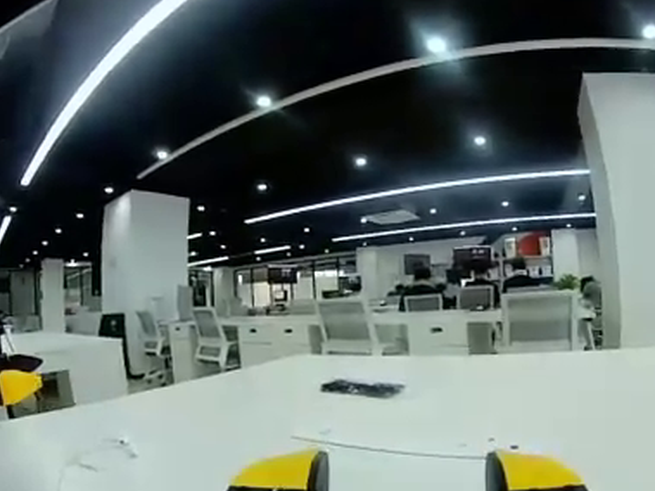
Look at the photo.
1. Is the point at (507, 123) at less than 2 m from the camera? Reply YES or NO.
NO.
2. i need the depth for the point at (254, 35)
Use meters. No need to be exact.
Approximately 2.5 m.
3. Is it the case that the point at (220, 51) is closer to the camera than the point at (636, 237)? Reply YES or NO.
NO.
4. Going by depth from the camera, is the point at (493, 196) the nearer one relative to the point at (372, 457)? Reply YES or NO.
NO.
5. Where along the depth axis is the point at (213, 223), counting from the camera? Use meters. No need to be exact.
Approximately 5.8 m.
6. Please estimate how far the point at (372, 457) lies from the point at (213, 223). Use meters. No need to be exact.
Approximately 5.8 m.
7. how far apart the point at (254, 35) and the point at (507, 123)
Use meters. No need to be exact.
Approximately 2.6 m.
